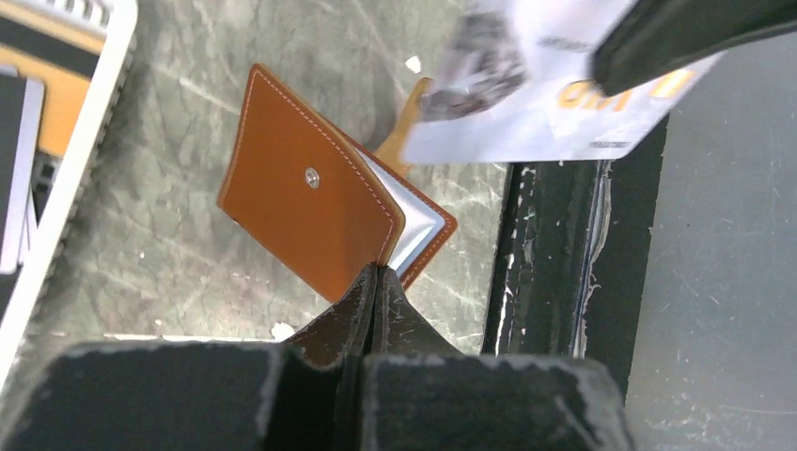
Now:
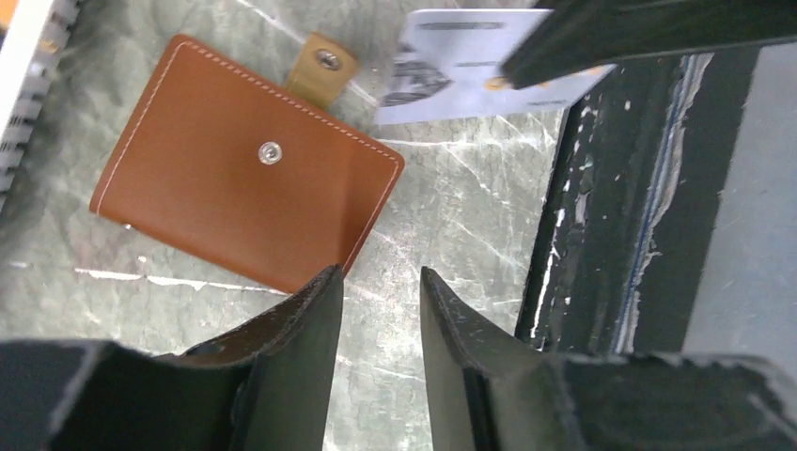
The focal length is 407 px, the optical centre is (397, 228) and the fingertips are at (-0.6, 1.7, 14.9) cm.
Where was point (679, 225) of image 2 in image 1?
[615, 260]
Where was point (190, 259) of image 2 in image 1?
[198, 319]
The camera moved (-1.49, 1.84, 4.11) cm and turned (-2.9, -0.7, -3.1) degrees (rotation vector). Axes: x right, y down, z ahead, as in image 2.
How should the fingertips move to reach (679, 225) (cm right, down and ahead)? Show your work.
Same point in image 1: (615, 260)
Lens distortion: small
With the camera's turn undone = (615, 260) rotated by (2.9, 0.7, 3.1) degrees = (619, 251)
Disparity in x = 619 - 679 = -60 px
Pixels from centre = 619 - 397 = 222 px
Depth = (focal length * move right - pixels from centre * move ahead) / disparity = (407 * (-1.49) - 222 * 4.11) / (-60) = (-606.43 - 912.42) / (-60) = -1518.85 / (-60) = 25.3 cm
Right of the camera ≈ 17.7 cm
Down from the camera ≈ -0.1 cm
From the fingertips = (right, down, depth) - fingertips = (17.7, -0.1, 25.3) - (-0.6, 1.7, 14.9) = (18.3, -1.8, 10.4) cm
Would the fingertips close on that exact spot? no
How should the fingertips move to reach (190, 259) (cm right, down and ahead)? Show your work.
Same point in image 1: (198, 319)
Lens distortion: small
With the camera's turn undone = (198, 319) rotated by (2.9, 0.7, 3.1) degrees = (202, 287)
Disparity in y = 287 - 259 = 28 px
Pixels from centre = 287 - 228 = 59 px
Depth = (focal length * move down - pixels from centre * move ahead) / disparity = (407 * 1.84 - 59 * 4.11) / 28 = (748.88 - 242.49) / 28 = 506.39 / 28 = 18.1 cm
Right of the camera = (x - centre x) * depth / focal length = (190 - 397) * 18.1 / 407 = -9.2 cm
Down from the camera = (y - centre y) * depth / focal length = (259 - 228) * 18.1 / 407 = 1.4 cm
From the fingertips = (right, down, depth) - fingertips = (-9.2, 1.4, 18.1) - (-0.6, 1.7, 14.9) = (-8.6, -0.3, 3.2) cm
Would the fingertips close on that exact spot? no
